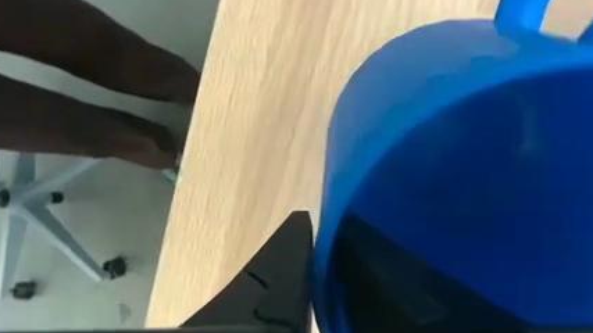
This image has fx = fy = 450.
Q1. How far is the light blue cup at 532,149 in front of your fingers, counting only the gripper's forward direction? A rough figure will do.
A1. ~3 centimetres

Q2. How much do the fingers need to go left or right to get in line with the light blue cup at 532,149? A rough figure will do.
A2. 6 centimetres to the right

